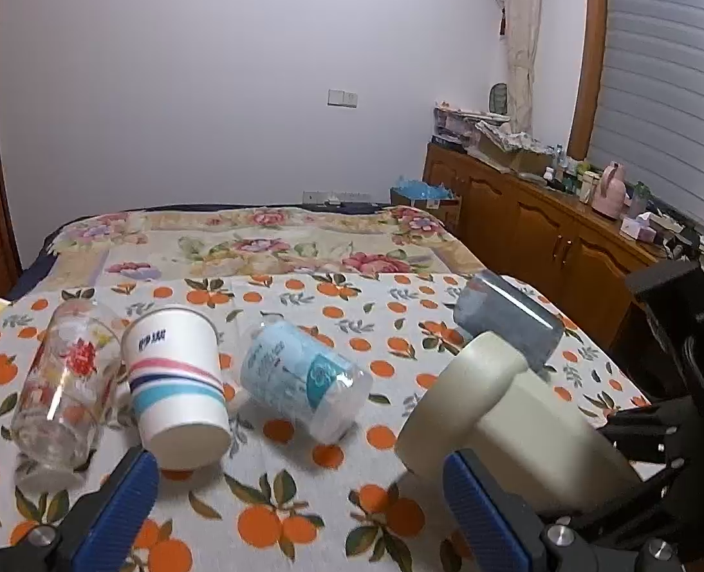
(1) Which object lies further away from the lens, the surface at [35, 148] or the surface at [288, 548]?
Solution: the surface at [35, 148]
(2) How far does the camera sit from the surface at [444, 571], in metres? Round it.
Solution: roughly 0.17m
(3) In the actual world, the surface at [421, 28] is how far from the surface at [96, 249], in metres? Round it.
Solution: roughly 2.10m
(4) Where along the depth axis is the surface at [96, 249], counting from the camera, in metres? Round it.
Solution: roughly 0.95m
